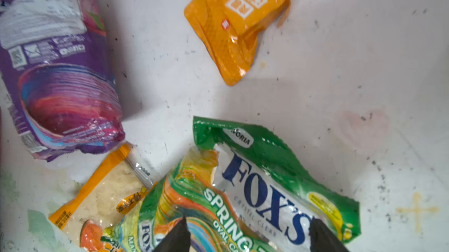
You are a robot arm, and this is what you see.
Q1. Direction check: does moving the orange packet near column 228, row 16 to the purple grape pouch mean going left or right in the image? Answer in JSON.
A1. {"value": "left"}

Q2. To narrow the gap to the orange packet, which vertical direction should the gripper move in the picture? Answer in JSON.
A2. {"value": "up"}

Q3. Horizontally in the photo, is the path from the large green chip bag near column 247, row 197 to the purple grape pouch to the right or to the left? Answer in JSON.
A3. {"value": "left"}

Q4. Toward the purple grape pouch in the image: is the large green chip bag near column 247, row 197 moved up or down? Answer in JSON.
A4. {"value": "up"}

